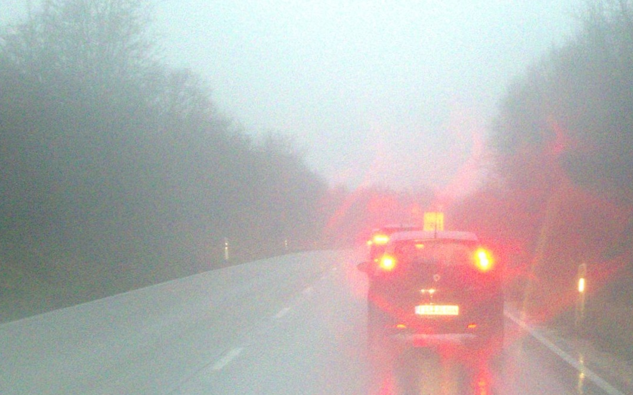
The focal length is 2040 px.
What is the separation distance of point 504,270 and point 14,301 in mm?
9942

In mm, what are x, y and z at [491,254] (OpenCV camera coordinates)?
(2072, 669, 24069)

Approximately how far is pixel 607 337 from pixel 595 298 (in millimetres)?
618

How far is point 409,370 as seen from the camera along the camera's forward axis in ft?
77.9

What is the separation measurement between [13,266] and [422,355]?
9.50m

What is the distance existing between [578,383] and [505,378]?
282 inches

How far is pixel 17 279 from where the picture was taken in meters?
31.0

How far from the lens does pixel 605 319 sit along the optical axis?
101 ft

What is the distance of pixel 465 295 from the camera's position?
23.8 metres

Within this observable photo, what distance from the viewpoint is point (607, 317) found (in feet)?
101

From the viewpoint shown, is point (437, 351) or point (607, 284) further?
point (607, 284)

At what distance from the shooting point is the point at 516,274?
23.8m

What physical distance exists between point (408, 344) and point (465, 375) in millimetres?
752

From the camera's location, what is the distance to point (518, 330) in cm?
2380

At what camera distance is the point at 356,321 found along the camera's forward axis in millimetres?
23797

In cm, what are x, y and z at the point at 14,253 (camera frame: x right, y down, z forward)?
(-458, 85, 3123)

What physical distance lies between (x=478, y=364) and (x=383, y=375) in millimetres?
1111

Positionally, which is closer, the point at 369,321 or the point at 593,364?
the point at 369,321

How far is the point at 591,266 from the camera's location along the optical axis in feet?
101

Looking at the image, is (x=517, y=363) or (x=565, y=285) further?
(x=565, y=285)

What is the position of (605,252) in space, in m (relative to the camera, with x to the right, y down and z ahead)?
(4.39, 0.84, 30.91)
